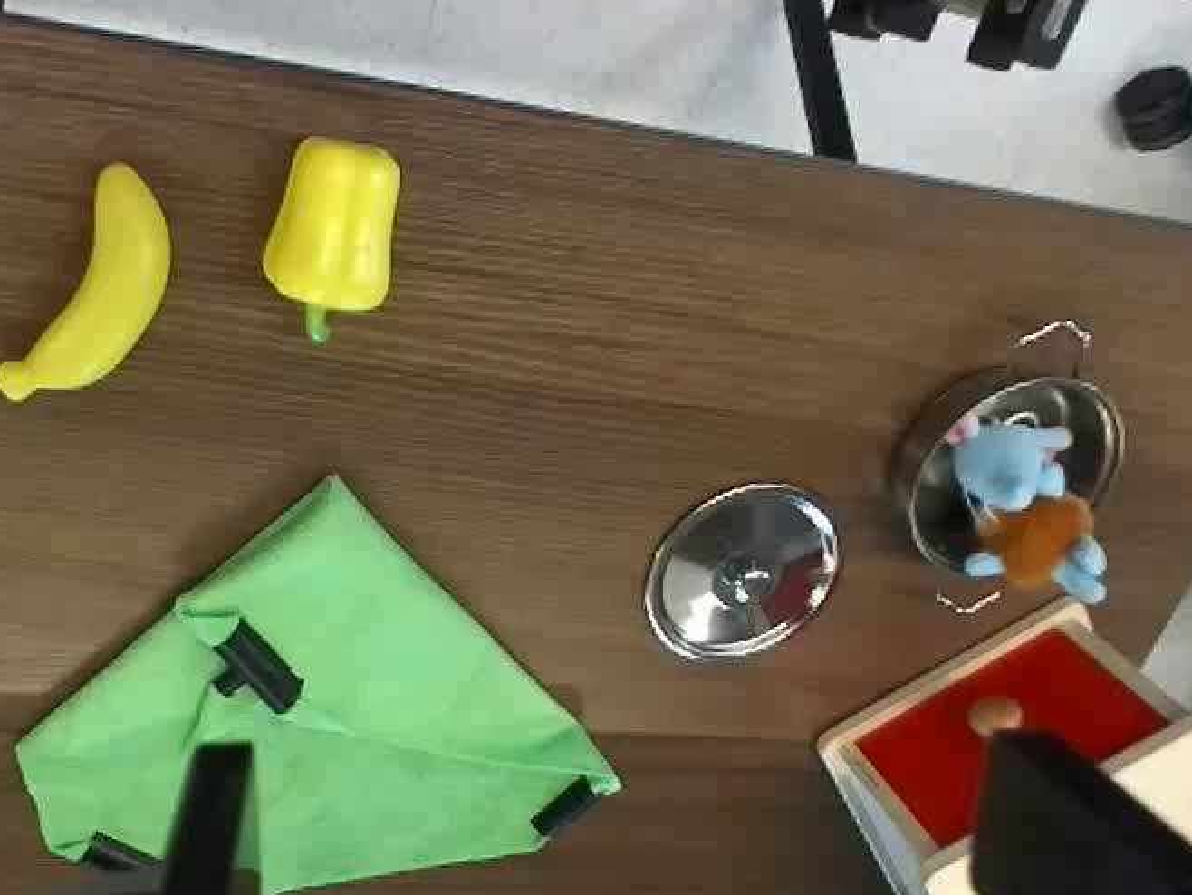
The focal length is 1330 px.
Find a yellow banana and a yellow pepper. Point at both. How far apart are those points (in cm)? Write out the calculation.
Yellow banana: at (109, 285), depth ≈ 48.9 cm
Yellow pepper: at (336, 225), depth ≈ 48.8 cm
Gap in the image plane ≈ 8.6 cm
Depth gap = 48.9 - 48.8 = 0.1 cm
Straight-line distance = sqrt(gap in the image plane^2 + depth gap^2) = sqrt(8.6^2 + 0.1^2) = 8.6 cm
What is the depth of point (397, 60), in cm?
113.6
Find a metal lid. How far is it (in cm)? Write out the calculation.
Position in the image: (743, 569)
Opposite edges: (644, 603), (838, 539)
Apparent span = sqrt((838 - 644)^2 + (603 - 539)^2) = 204 px
Actual span ≈ 9.5 cm
Depth = focal length * actual span / apparent span = 1330 * 9.5 / 204 = 61.9 cm
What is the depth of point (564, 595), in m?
0.62
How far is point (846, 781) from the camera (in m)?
0.68
